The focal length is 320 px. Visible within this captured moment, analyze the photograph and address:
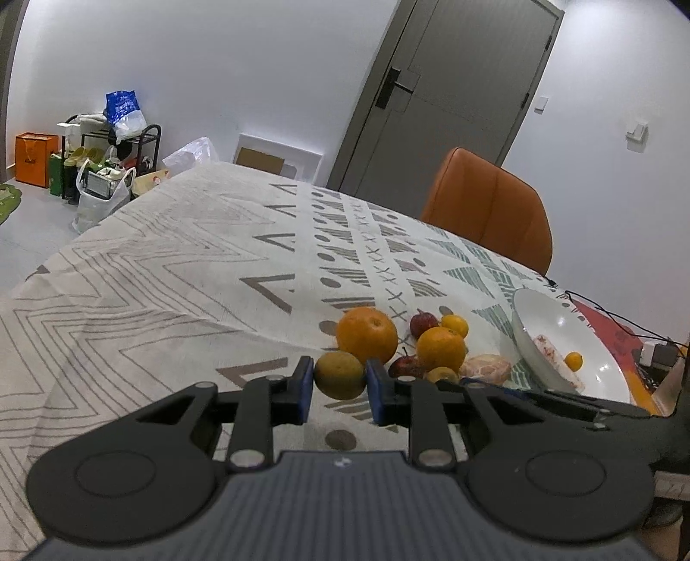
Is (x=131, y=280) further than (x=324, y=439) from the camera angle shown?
Yes

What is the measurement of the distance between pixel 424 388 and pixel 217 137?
176.3 cm

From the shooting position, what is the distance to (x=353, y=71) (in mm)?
1340

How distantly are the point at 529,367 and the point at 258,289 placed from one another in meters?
0.273

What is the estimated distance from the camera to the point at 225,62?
126.3 cm

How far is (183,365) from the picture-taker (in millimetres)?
164

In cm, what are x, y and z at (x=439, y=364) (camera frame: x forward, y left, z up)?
(22.4, -7.2, -5.6)

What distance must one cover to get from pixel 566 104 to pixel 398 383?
5.722ft

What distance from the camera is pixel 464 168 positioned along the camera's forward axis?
2.397ft

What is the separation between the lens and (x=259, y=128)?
1.484m

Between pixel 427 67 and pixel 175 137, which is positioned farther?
pixel 175 137

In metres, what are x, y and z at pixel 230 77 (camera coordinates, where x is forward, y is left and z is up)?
(1.314, 0.574, 1.079)

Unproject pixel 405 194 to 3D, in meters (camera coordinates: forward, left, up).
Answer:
(1.720, -0.355, 0.523)

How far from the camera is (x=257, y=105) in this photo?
4.651ft

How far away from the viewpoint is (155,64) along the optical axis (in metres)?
1.200

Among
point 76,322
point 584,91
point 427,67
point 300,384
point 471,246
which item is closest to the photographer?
point 300,384

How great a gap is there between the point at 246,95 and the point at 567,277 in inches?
67.38

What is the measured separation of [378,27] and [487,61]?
61.3cm

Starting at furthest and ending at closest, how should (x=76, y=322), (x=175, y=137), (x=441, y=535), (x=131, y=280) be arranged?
(x=175, y=137)
(x=131, y=280)
(x=76, y=322)
(x=441, y=535)

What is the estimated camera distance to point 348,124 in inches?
59.02

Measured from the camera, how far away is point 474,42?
1.222 meters

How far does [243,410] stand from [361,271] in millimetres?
249

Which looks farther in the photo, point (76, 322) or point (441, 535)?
point (76, 322)
